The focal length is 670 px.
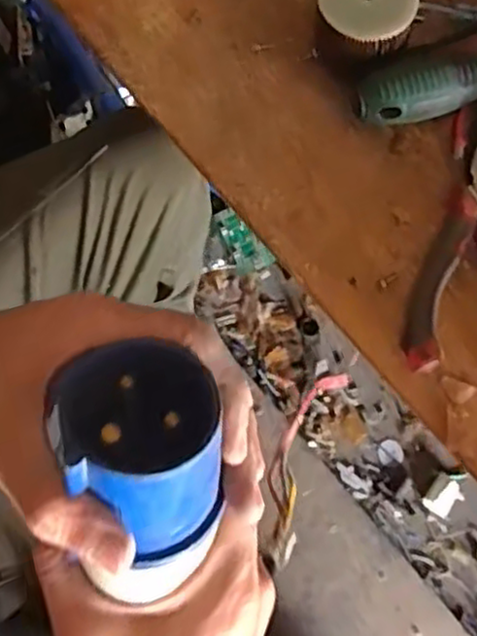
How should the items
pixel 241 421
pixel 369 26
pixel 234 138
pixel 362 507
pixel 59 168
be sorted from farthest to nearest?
pixel 362 507
pixel 59 168
pixel 234 138
pixel 369 26
pixel 241 421

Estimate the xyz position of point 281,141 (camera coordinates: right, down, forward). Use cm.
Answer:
(2.4, -9.8, 36.2)

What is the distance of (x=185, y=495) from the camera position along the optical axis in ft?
0.80

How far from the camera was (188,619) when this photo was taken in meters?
0.28

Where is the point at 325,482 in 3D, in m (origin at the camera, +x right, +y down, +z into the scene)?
(0.119, 0.214, 1.018)

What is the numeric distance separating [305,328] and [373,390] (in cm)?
13.2

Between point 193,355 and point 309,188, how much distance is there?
0.14 metres

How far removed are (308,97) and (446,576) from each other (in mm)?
844

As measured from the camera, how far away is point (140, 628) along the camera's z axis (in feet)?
0.93

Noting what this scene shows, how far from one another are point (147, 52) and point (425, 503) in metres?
0.85

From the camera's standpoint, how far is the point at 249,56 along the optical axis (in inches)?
14.42

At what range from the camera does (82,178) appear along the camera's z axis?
52.1cm

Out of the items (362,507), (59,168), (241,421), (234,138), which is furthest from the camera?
(362,507)

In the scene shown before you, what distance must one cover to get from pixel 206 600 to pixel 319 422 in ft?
2.58

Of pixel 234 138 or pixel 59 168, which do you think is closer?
pixel 234 138

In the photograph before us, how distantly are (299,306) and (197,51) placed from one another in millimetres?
731

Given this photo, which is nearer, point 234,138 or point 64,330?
point 64,330

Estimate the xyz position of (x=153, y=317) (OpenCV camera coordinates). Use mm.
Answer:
(-33, -2, 264)

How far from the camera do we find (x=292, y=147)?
1.186ft

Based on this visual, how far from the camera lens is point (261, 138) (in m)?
0.36

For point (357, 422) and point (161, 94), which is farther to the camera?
point (357, 422)

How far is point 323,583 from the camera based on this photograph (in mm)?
996

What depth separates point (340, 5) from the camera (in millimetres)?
327
